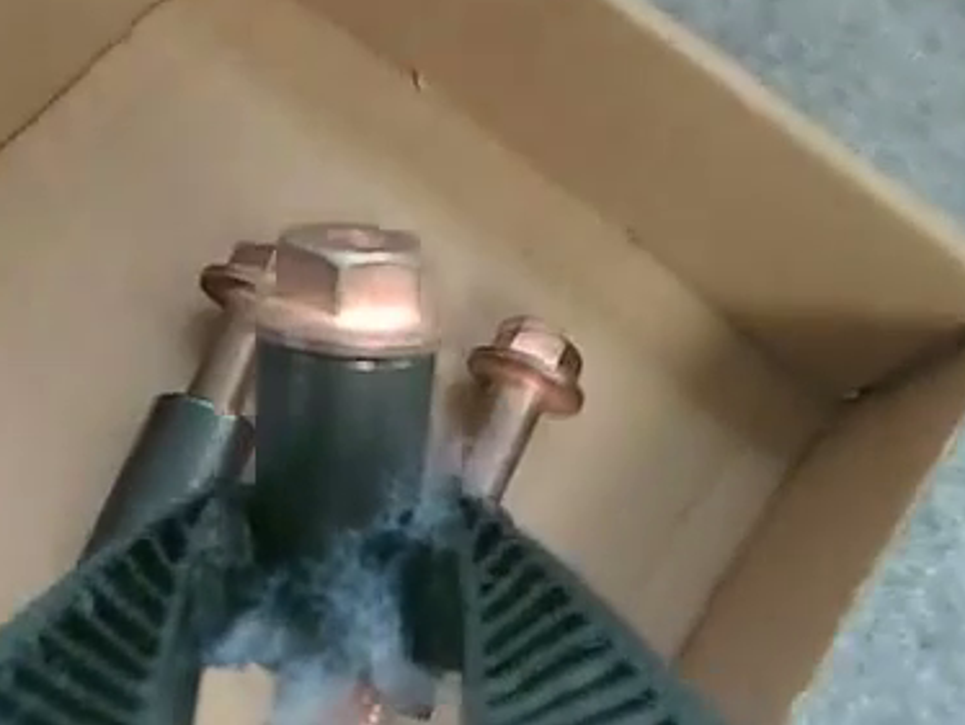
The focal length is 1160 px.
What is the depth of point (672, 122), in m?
0.190
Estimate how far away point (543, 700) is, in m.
0.092
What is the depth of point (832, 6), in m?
0.252
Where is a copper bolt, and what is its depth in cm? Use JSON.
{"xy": [530, 367], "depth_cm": 19.2}
